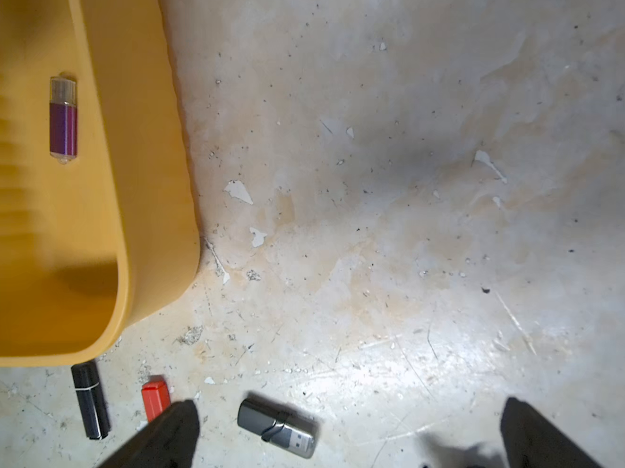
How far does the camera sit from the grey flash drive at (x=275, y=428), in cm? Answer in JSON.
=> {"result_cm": 20.0}
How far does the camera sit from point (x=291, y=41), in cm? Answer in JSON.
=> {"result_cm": 18.1}
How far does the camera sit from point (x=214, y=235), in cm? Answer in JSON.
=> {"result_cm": 21.0}
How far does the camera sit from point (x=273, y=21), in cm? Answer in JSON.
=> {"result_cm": 18.4}
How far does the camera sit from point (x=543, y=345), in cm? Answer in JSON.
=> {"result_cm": 15.2}
